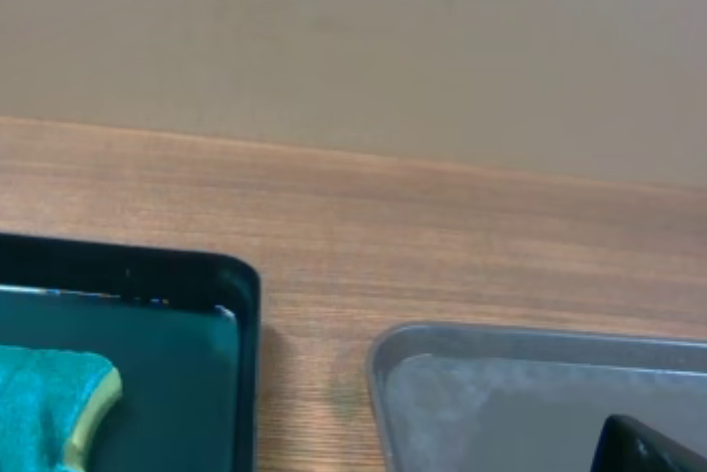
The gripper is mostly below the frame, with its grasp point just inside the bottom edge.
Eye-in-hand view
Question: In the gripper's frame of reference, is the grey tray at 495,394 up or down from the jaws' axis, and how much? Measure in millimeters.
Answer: It's 166 mm down.

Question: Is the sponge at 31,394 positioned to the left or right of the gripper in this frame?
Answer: Hmm, left.

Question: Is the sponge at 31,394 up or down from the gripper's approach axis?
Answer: You'd move down.

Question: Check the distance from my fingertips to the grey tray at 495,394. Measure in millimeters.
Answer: Something like 290 mm.

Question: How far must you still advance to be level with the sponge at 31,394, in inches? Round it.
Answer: 6 in forward.

